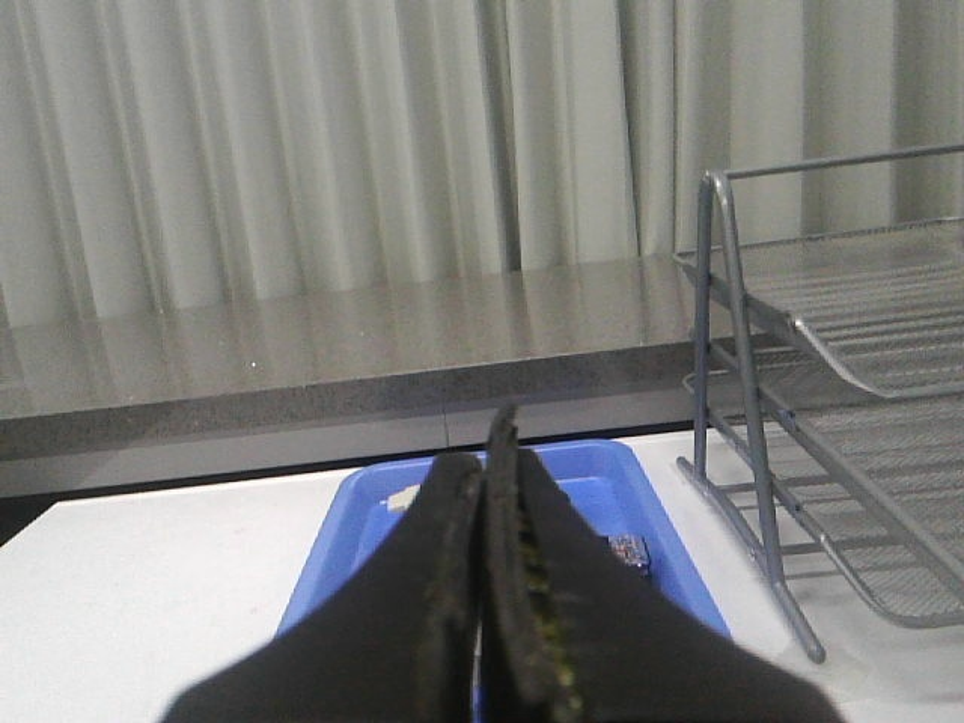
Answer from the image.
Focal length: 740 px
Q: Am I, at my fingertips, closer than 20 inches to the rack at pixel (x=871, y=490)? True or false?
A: true
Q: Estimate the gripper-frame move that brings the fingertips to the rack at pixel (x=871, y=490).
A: 7.0 inches right, 4.5 inches down and 7.6 inches forward
